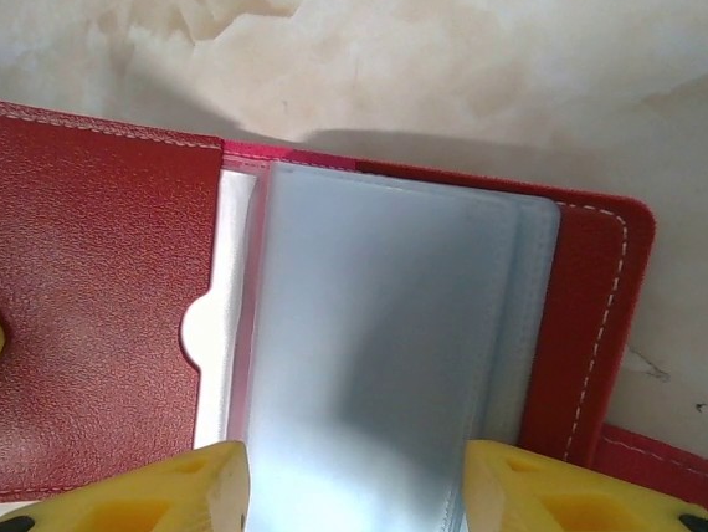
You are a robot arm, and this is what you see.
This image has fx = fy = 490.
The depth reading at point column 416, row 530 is 10 centimeters.
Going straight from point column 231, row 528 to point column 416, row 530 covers 4 centimeters.
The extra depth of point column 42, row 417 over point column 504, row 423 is 4 centimeters.
